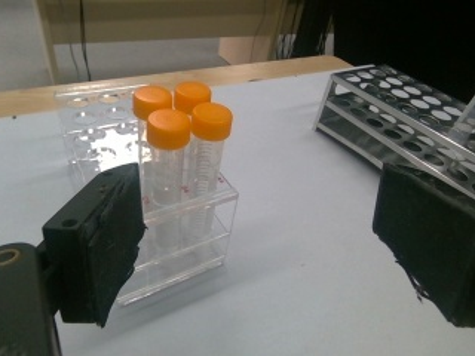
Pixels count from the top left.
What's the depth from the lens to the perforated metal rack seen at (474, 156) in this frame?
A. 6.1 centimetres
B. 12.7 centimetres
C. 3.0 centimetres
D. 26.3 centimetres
D
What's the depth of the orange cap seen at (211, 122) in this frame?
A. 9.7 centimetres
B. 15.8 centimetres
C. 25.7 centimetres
B
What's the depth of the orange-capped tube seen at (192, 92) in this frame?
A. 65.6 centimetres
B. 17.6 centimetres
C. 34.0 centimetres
B
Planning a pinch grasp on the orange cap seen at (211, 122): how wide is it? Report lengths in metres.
0.019 metres
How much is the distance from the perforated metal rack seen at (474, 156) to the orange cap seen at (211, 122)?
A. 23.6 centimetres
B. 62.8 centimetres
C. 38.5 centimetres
A
